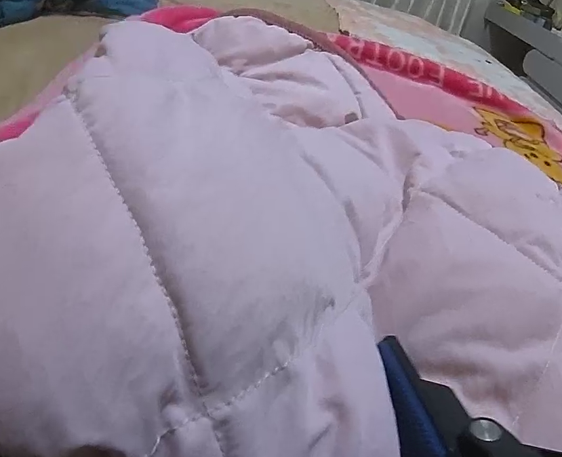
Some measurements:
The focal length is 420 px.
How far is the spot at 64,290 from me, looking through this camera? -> 6.6 cm
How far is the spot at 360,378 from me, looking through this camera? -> 8.5 cm
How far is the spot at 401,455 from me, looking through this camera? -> 8.0 cm
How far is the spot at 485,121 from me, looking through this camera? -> 64.6 cm
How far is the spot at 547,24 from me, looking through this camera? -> 219.6 cm
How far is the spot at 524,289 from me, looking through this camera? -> 13.2 cm
